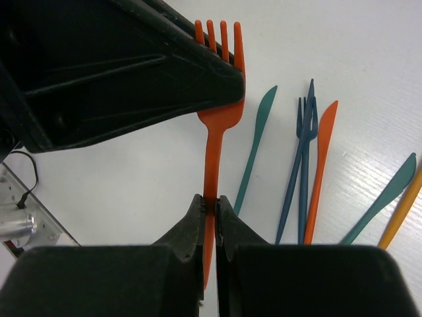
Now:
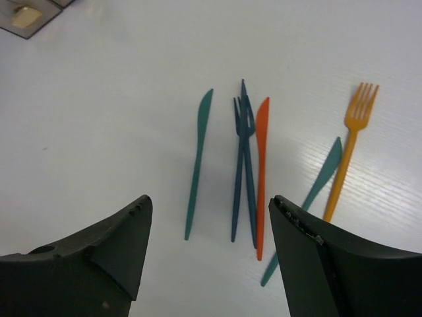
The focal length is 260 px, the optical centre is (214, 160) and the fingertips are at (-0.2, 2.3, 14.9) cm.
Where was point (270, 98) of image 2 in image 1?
[339, 102]
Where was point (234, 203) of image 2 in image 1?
[284, 206]
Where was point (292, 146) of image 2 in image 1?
[356, 157]
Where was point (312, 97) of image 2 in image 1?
[389, 105]
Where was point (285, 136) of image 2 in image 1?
[350, 144]
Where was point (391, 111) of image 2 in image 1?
out of view
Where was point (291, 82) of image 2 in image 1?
[366, 86]
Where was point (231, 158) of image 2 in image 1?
[287, 161]
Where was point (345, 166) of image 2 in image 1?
[417, 187]
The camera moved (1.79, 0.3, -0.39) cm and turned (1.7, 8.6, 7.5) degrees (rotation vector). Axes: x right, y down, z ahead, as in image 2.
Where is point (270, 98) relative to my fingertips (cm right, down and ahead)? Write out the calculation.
In image 1: (339, 102)
Lens distortion: small
With the camera's turn undone = (339, 102) rotated by (-1.7, -8.6, -7.5) degrees = (286, 101)
Disparity in x = 286 - 270 = 16 px
Pixels from centre = 286 - 214 = 72 px
Depth = (focal length * move right - pixels from centre * move ahead) / disparity = (260 * 1.79 - 72 * (-0.39)) / 16 = (465.4 - (-28.08)) / 16 = 493.48 / 16 = 30.8 cm
Right of the camera = (x - centre x) * depth / focal length = (270 - 214) * 30.8 / 260 = 6.6 cm
Down from the camera = (y - centre y) * depth / focal length = (98 - 160) * 30.8 / 260 = -7.3 cm
From the fingertips = (right, down, depth) - fingertips = (6.6, -7.3, 30.8) - (-0.2, 2.3, 14.9) = (6.8, -9.6, 15.9) cm
Between the fingers? no
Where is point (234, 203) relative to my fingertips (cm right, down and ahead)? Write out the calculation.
In image 1: (284, 206)
Lens distortion: small
With the camera's turn undone = (284, 206) rotated by (-1.7, -8.6, -7.5) degrees = (250, 206)
Disparity in x = 250 - 234 = 16 px
Pixels from centre = 250 - 214 = 36 px
Depth = (focal length * move right - pixels from centre * move ahead) / disparity = (260 * 1.79 - 36 * (-0.39)) / 16 = (465.4 - (-14.04)) / 16 = 479.44 / 16 = 30.0 cm
Right of the camera = (x - centre x) * depth / focal length = (234 - 214) * 30.0 / 260 = 2.3 cm
Down from the camera = (y - centre y) * depth / focal length = (203 - 160) * 30.0 / 260 = 5.0 cm
From the fingertips = (right, down, depth) - fingertips = (2.3, 5.0, 30.0) - (-0.2, 2.3, 14.9) = (2.5, 2.7, 15.1) cm
Between the fingers? no
